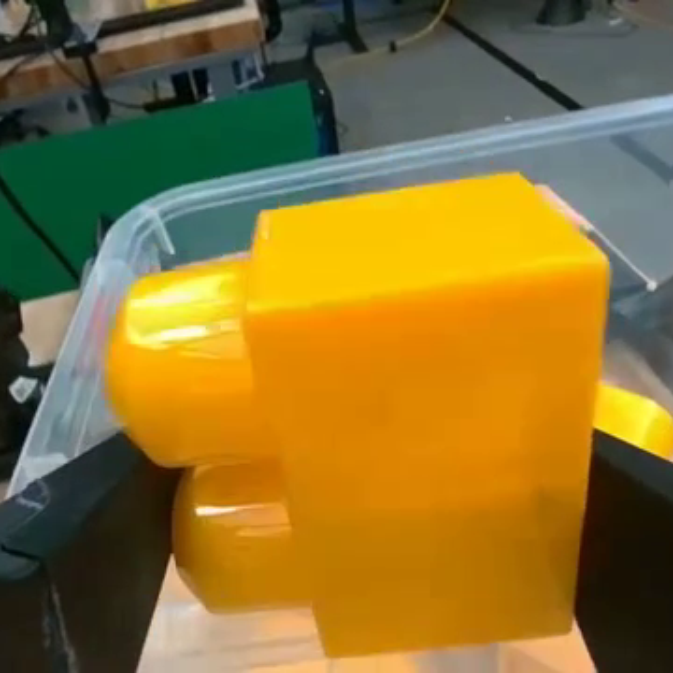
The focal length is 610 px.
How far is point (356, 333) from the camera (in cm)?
6.9
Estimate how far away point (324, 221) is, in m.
0.087
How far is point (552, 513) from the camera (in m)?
0.079
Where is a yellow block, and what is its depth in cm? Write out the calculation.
Location: (429, 288)
Endpoints: (274, 433), (593, 397)
Apparent span = √((593 − 274)² + (433 − 397)²) = 321 px
Real span ≈ 3.8 cm
Distance = focal length × real span / apparent span = 610 × 3.8 / 321 = 7.2 cm
